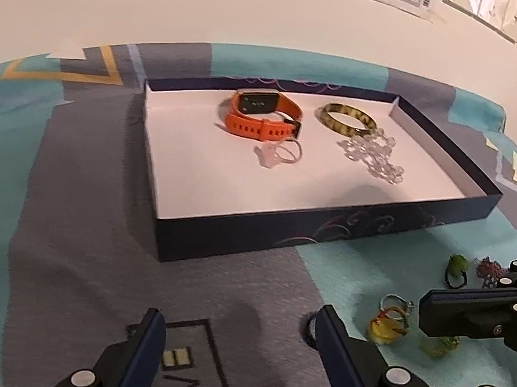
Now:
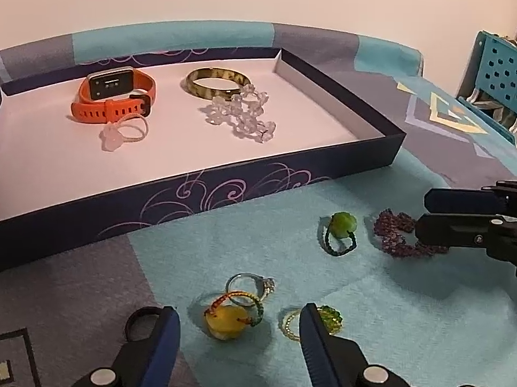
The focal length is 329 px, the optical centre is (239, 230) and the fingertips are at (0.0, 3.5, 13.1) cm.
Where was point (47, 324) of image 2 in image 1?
[228, 317]
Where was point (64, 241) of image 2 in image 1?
[241, 244]
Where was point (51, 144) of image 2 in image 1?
[208, 149]
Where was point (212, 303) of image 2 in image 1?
[376, 314]
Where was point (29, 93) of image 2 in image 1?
[173, 93]
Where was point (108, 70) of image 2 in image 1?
[256, 89]
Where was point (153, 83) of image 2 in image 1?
[299, 111]
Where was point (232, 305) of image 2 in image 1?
[389, 317]
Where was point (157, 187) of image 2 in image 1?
[333, 213]
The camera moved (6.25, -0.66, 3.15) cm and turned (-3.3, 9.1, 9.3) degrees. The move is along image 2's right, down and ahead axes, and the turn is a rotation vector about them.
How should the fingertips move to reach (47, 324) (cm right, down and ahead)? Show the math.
Match in image 1: (228, 317)
Lens distortion: too large to triangulate
Depth by eye ≈ 12.5 cm
Right of the camera ≈ -8.6 cm
Down from the camera ≈ 4.2 cm
Offset = (right, down, depth) - fingertips = (-8.6, 4.2, 12.5) - (0.0, 3.5, 13.1) = (-8.6, 0.7, -0.6) cm
Between the fingers? no
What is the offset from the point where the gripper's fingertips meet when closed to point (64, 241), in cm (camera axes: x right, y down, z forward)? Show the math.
Match in image 1: (241, 244)
Lens distortion: too large to triangulate
Depth by eye ≈ 14.7 cm
Right of the camera ≈ -8.7 cm
Down from the camera ≈ 0.6 cm
Offset = (right, down, depth) - fingertips = (-8.7, 0.6, 14.7) - (0.0, 3.5, 13.1) = (-8.7, -2.9, 1.6) cm
Between the fingers? no
